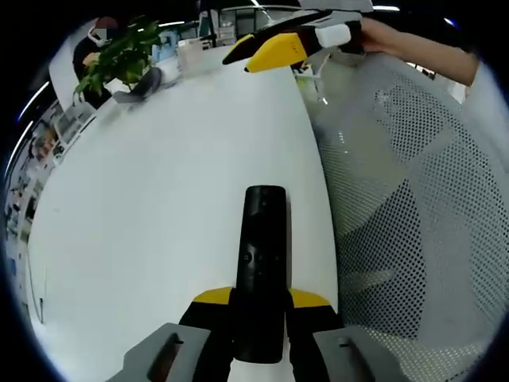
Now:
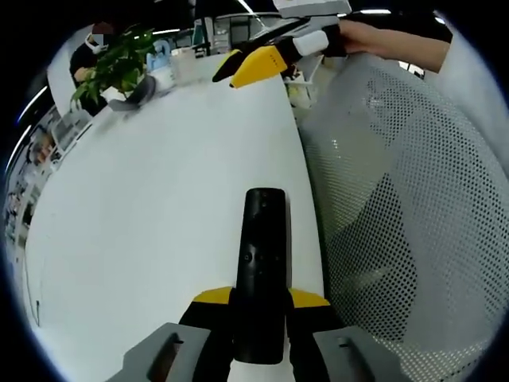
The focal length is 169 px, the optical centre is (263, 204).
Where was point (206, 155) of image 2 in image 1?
[215, 149]
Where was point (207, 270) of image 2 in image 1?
[217, 271]
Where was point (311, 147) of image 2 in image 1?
[323, 144]
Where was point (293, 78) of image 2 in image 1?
[301, 71]
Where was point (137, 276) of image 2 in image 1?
[145, 275]
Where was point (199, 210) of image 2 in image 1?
[209, 207]
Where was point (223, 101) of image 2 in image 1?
[231, 93]
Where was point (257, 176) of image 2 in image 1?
[269, 173]
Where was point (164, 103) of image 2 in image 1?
[170, 95]
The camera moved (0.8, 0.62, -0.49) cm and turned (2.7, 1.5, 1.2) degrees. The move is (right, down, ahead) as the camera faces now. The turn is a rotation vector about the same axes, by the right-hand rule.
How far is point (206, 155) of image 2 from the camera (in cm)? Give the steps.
In image 1: (215, 149)
Lens distortion: small
With the camera's turn undone = (215, 149) rotated by (-2.7, -1.5, -1.2) degrees = (210, 158)
Disparity in x = 210 - 206 = 4 px, too small to triangulate
Depth by eye ≈ 20.9 cm
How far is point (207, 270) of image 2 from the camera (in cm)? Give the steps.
In image 1: (217, 271)
Lens distortion: too large to triangulate
Depth by eye ≈ 13.4 cm
